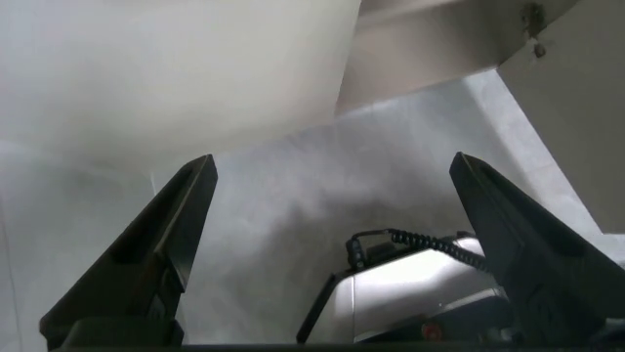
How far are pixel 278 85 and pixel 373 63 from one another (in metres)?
0.297

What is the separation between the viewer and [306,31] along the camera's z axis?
32.6 cm

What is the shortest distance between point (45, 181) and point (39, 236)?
7.8 centimetres

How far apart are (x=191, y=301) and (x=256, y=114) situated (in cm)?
47.4

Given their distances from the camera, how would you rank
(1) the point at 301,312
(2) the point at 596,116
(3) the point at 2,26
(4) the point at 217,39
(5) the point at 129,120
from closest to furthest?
(3) the point at 2,26 < (4) the point at 217,39 < (5) the point at 129,120 < (2) the point at 596,116 < (1) the point at 301,312

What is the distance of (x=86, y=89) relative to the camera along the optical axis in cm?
30.1

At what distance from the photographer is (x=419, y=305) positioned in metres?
0.496

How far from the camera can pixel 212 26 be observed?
10.63 inches

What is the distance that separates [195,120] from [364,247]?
33.9 cm

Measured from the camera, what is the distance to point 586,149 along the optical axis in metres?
0.580

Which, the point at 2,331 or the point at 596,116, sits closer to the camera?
the point at 2,331

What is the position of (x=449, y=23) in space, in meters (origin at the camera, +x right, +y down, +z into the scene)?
(0.289, -0.328, 0.661)

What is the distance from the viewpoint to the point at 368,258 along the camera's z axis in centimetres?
52.3

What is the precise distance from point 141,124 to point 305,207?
1.359 feet

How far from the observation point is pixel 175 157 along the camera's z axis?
60.1 cm

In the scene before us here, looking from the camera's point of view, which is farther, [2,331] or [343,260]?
[343,260]

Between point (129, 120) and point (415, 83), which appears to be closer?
point (129, 120)

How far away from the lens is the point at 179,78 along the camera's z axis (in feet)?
1.098

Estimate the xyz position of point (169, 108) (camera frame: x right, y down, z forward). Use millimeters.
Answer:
(-179, -91, 396)

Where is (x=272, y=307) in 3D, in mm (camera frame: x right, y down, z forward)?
(-90, 293, 731)

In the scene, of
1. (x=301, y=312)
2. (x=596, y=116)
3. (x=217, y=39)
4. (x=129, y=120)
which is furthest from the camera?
(x=301, y=312)

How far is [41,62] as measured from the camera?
245mm

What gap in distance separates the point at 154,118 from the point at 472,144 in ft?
2.284
